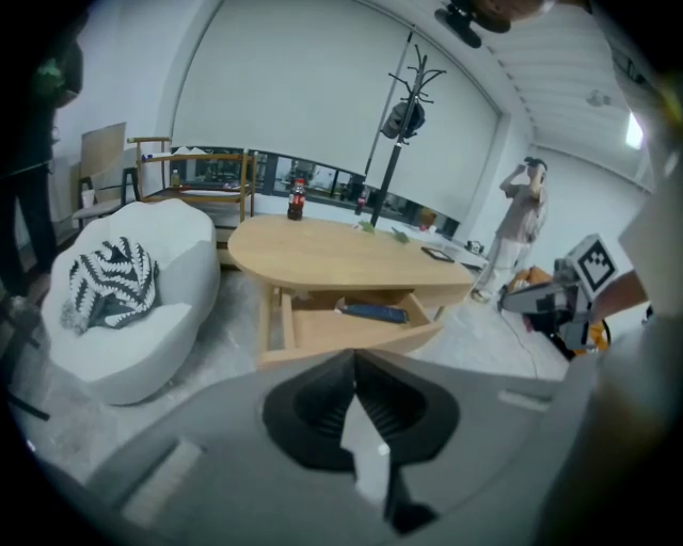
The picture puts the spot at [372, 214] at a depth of 1093 millimeters.
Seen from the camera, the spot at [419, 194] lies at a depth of 1700 millimeters.
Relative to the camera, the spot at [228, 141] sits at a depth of 882 millimeters.
